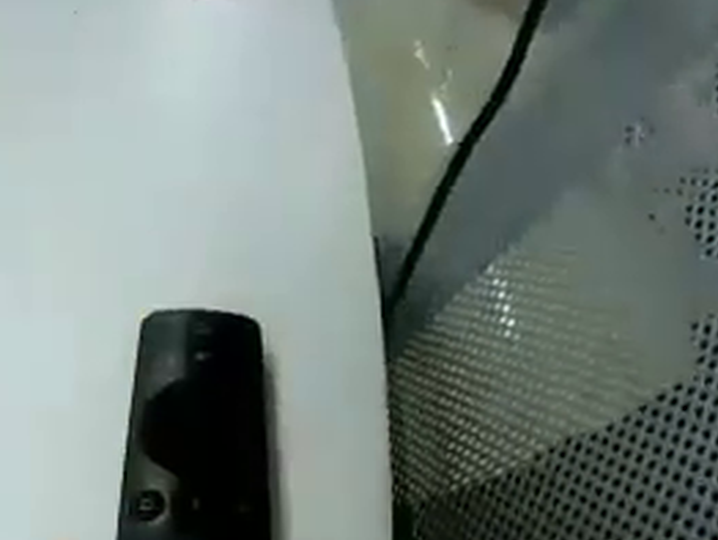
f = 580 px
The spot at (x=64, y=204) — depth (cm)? approx. 21.2 centimeters
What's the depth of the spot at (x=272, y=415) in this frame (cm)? approx. 16.1 centimeters
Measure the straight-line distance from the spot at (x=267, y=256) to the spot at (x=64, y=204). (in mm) approx. 86 millimeters
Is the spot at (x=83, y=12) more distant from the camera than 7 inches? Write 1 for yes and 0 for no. 1
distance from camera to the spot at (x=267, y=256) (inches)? approx. 8.3 inches
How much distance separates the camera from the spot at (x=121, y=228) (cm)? approx. 20.6 centimeters
